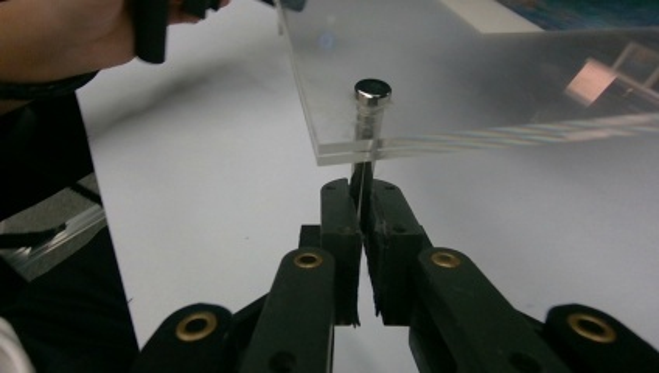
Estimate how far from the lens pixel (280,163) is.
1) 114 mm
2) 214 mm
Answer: 2) 214 mm
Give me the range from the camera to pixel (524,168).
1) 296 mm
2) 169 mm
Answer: 2) 169 mm
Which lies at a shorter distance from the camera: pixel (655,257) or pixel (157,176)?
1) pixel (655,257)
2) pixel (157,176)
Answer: 1) pixel (655,257)
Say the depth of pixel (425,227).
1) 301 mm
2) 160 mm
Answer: 2) 160 mm
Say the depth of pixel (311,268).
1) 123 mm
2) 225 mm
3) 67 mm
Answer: 3) 67 mm
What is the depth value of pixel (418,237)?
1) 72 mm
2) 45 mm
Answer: 1) 72 mm
